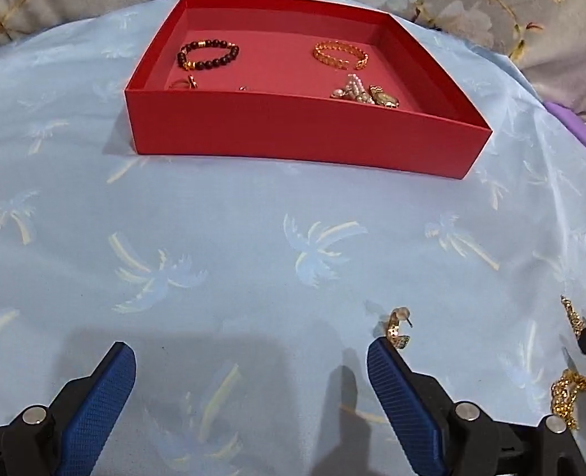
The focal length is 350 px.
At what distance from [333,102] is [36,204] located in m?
0.181

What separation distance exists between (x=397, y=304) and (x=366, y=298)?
1.6 centimetres

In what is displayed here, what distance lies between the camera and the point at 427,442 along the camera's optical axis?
0.223 feet

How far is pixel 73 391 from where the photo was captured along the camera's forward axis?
7.1 centimetres

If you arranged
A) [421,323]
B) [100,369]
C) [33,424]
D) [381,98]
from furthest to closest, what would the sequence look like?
[381,98] → [421,323] → [100,369] → [33,424]

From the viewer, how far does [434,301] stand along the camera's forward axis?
16.1 cm

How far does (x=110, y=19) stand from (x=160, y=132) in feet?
1.033

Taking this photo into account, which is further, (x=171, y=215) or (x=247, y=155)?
(x=247, y=155)

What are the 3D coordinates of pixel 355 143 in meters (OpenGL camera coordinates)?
(0.040, 0.059, -0.210)

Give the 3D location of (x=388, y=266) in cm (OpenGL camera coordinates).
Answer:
(4.9, -1.4, -17.1)

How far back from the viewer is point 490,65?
422 mm

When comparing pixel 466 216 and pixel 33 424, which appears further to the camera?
pixel 466 216

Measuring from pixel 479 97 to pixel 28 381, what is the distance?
1.594 feet

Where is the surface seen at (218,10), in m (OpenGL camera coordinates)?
(-0.076, 0.260, -0.325)

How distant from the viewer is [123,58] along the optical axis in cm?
30.1

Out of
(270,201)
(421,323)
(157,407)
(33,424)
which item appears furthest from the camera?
(270,201)

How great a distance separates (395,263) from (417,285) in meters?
0.016

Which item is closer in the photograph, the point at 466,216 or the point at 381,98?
the point at 466,216

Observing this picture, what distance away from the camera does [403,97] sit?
11.99 inches

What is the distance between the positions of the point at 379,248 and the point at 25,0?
56.7 cm

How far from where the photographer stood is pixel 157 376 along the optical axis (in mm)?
113

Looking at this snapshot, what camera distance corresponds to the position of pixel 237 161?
208mm

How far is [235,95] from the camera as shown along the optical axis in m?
0.176
